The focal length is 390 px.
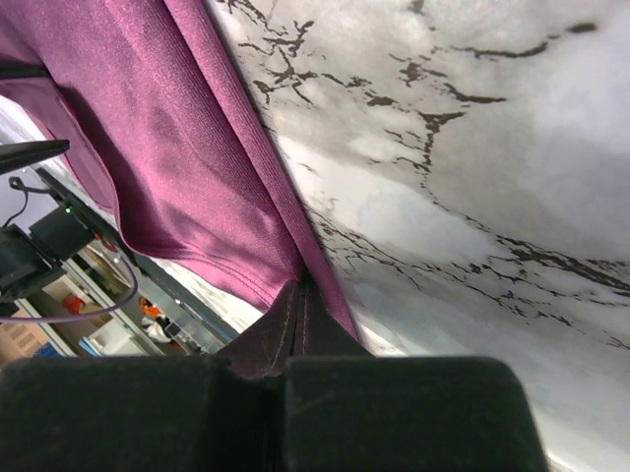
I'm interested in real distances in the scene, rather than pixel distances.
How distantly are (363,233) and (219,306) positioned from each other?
27.2 cm

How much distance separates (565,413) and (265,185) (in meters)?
0.101

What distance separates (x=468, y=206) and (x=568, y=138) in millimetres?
22

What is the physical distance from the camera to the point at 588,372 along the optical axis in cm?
8.2

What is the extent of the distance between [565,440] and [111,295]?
2.768 metres

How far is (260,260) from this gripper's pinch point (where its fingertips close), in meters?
0.021

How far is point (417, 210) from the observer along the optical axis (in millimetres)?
82

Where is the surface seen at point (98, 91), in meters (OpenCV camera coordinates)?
(-0.090, -0.060, 0.157)

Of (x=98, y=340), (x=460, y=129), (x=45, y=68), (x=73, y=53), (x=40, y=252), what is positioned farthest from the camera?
(x=98, y=340)

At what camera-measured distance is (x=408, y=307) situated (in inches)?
4.51

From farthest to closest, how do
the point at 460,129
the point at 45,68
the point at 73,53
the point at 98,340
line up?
1. the point at 98,340
2. the point at 45,68
3. the point at 73,53
4. the point at 460,129

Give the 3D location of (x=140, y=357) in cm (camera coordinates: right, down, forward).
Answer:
(-1.6, 1.1, 3.4)

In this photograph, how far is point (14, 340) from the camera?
2.106 m

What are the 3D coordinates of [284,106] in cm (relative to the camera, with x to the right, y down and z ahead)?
(-0.7, -3.0, 8.7)

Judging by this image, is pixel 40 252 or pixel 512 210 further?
pixel 40 252

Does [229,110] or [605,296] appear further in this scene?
[229,110]

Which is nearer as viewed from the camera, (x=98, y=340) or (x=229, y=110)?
(x=229, y=110)

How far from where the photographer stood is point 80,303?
2.353 m

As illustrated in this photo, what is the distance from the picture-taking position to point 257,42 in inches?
3.07

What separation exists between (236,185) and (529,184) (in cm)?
8.6

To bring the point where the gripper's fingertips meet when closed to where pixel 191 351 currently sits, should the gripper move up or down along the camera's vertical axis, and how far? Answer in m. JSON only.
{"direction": "down", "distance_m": 0.281}

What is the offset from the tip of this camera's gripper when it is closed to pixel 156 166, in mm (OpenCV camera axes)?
(-61, -49, 10)

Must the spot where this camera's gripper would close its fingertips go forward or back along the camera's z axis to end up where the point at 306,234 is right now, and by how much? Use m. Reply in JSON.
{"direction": "back", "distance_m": 0.029}

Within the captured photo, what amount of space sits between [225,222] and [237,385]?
113mm

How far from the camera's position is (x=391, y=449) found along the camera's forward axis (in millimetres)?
29

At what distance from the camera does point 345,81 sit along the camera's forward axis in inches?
2.76

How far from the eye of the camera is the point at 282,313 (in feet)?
0.356
